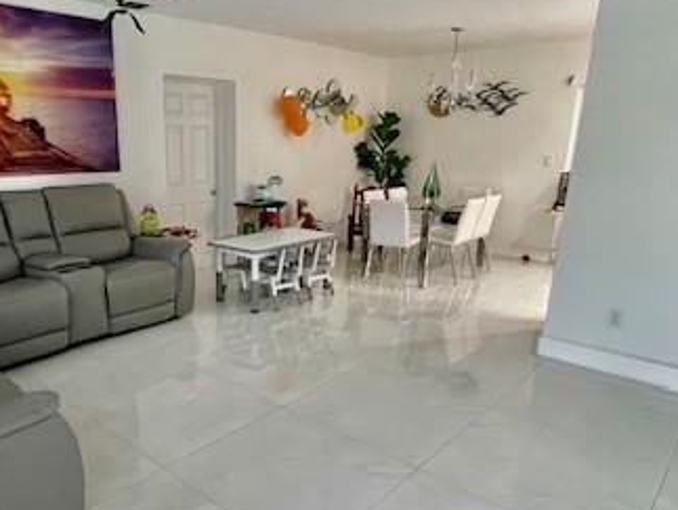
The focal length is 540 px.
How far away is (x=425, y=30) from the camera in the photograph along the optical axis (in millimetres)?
5826

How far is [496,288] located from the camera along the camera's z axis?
5.63 metres

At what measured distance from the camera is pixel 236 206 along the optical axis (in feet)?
19.3

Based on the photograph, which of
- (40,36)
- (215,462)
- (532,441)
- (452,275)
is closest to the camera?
(215,462)

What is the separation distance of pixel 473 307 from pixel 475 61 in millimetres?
3609

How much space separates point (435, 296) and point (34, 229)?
11.5 ft

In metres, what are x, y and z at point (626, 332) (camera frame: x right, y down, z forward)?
(1.70, 0.50, 3.61)

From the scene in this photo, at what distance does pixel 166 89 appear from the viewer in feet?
17.2

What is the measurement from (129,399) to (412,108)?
6.05 metres

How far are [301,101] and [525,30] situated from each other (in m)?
2.35

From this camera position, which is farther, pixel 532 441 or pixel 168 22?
pixel 168 22

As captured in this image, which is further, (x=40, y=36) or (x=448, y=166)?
(x=448, y=166)

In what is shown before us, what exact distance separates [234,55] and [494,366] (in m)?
3.98

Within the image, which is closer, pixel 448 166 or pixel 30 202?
pixel 30 202

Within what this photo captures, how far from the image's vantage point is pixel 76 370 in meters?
3.05

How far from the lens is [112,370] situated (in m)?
3.08

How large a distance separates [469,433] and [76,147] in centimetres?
364

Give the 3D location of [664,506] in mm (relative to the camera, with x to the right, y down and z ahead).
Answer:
(1264, 1021, 2316)

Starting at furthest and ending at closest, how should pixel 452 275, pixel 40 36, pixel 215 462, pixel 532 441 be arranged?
pixel 452 275, pixel 40 36, pixel 532 441, pixel 215 462

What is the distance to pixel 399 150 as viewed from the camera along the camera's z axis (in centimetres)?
791

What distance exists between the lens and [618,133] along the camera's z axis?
352cm

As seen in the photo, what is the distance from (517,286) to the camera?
575 cm

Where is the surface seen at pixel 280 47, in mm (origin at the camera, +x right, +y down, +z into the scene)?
(-720, -2259, 6142)
